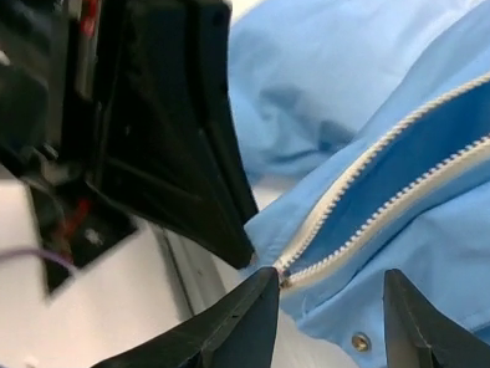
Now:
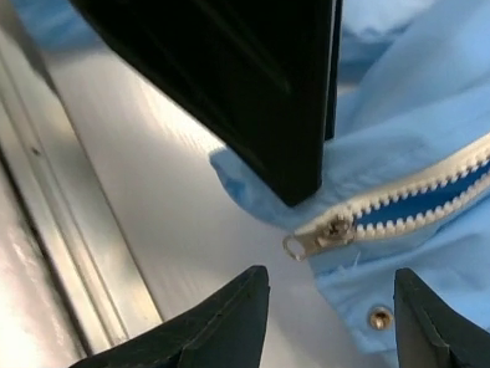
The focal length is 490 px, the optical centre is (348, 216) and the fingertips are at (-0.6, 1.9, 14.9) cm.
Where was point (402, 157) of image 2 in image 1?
[289, 219]
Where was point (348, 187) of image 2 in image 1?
[272, 248]
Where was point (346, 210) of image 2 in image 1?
[279, 264]
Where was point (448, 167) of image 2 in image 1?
[315, 216]
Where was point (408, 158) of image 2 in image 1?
[293, 218]
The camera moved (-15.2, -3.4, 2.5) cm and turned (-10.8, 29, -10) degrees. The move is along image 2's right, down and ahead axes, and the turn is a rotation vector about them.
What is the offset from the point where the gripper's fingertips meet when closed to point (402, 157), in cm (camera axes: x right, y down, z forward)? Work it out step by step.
Match in image 1: (289, 219)
Lens distortion: small
With the camera's turn undone = (289, 219) rotated by (10.8, -29, 10) degrees = (0, 75)
Parallax in x = 0 - 402 = -402 px
Pixels from centre = 0 - 348 = -348 px
Depth = (focal length * move right - pixels from centre * move ahead) / parallax = (490 * (-15.2) - (-348) * 2.5) / (-402) = (-7448 - (-870)) / (-402) = -6578 / (-402) = 16.4 cm
Right of the camera = (x - centre x) * depth / focal length = (402 - 348) * 16.4 / 490 = 1.8 cm
Down from the camera = (y - centre y) * depth / focal length = (157 - 216) * 16.4 / 490 = -2.0 cm
From the fingertips = (right, down, depth) - fingertips = (1.8, -2.0, 16.4) - (-0.6, 1.9, 14.9) = (2.4, -3.9, 1.5) cm
If I closed now, would that point be between the fingertips? no
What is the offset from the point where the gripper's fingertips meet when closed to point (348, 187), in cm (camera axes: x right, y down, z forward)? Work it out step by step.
Match in image 1: (272, 248)
Lens distortion: small
With the camera's turn undone = (272, 248) rotated by (10.8, -29, 10) degrees = (-31, 106)
Parallax in x = -31 - 348 = -379 px
Pixels from centre = -31 - 348 = -379 px
Depth = (focal length * move right - pixels from centre * move ahead) / parallax = (490 * (-15.2) - (-379) * 2.5) / (-379) = (-7448 - (-947.5)) / (-379) = -6500.5 / (-379) = 17.2 cm
Right of the camera = (x - centre x) * depth / focal length = (348 - 348) * 17.2 / 490 = 0.0 cm
Down from the camera = (y - centre y) * depth / focal length = (187 - 216) * 17.2 / 490 = -1.0 cm
From the fingertips = (right, down, depth) - fingertips = (0.0, -1.0, 17.2) - (-0.6, 1.9, 14.9) = (0.6, -2.9, 2.3) cm
If I closed now, would that point be between the fingertips? no
